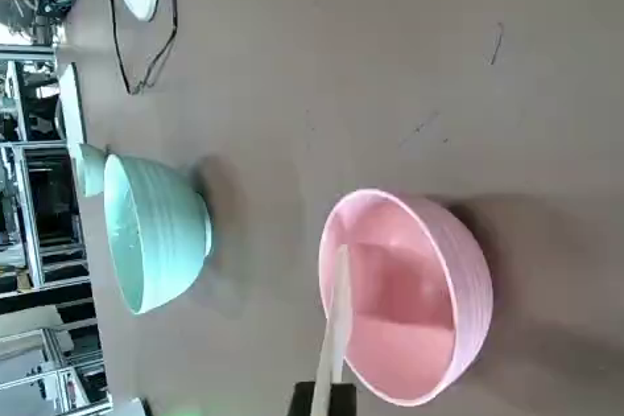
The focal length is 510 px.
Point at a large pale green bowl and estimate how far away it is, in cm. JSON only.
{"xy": [155, 215], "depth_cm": 56.4}
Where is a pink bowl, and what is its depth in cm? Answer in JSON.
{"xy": [418, 270], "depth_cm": 31.7}
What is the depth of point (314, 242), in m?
0.45
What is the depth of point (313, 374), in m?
0.48
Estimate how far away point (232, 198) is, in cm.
58.5
